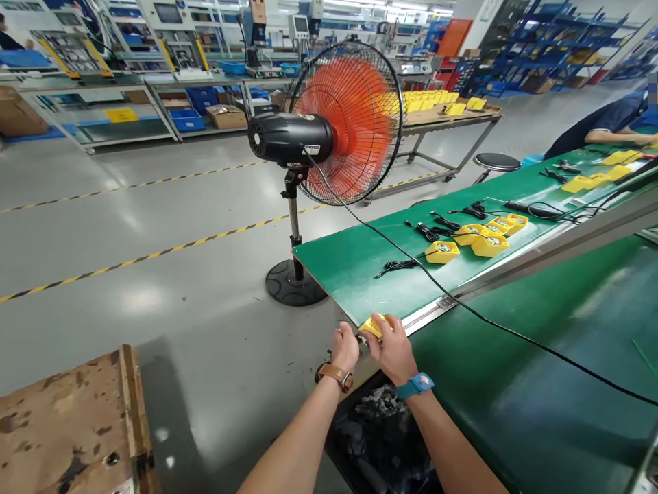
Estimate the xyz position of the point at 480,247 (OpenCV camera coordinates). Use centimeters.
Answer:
(48.5, 0.3, 70.0)

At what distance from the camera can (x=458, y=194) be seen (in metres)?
0.95

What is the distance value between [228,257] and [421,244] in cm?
140.3

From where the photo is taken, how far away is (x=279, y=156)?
0.55 m

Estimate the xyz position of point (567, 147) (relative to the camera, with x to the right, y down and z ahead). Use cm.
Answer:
(184.9, -102.0, 172.3)

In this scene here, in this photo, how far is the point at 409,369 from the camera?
0.39 metres

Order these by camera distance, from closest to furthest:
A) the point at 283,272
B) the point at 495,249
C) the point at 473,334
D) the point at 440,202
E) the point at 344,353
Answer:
1. the point at 344,353
2. the point at 473,334
3. the point at 495,249
4. the point at 440,202
5. the point at 283,272

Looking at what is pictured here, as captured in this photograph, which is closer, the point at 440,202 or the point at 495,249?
the point at 495,249

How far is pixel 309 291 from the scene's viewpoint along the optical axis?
1.33 metres

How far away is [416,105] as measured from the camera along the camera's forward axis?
1.65 m

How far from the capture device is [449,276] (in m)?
0.66

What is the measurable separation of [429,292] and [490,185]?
2.933ft

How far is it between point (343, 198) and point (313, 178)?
6.51 inches

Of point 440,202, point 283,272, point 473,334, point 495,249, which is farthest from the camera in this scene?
point 283,272

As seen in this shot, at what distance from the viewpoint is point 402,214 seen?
81.9 centimetres

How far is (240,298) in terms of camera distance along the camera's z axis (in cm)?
134.8

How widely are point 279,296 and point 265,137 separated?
1110mm

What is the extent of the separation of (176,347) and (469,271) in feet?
4.71

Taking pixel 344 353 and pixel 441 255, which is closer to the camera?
pixel 344 353

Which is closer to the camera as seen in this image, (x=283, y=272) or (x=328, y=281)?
(x=328, y=281)

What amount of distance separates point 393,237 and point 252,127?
0.56 m

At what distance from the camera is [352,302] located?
0.55 m

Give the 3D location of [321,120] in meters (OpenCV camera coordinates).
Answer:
(-0.018, -0.411, 0.534)
